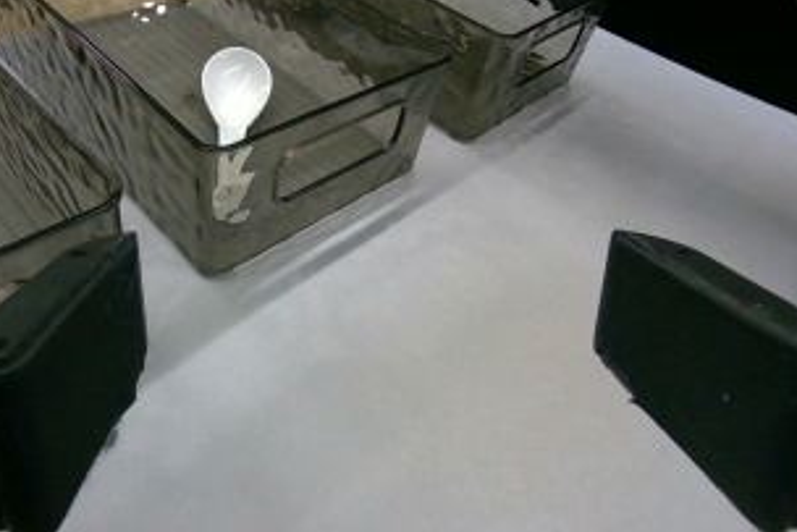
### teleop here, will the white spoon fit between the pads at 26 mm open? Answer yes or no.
No.

